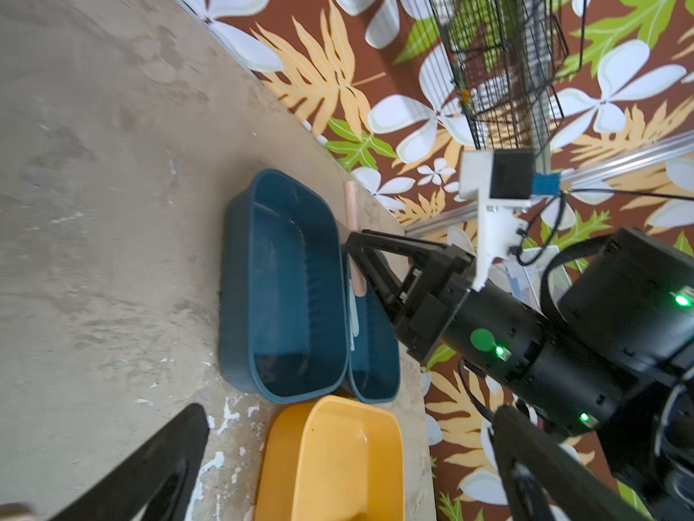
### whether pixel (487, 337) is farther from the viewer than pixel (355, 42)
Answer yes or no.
no

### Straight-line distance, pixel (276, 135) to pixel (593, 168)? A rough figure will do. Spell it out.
thirty inches

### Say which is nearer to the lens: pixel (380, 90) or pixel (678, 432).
pixel (678, 432)

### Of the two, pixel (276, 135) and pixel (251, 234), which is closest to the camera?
pixel (251, 234)

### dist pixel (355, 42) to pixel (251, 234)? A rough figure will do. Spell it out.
fourteen inches

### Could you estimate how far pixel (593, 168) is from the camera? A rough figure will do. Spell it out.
twenty-eight inches

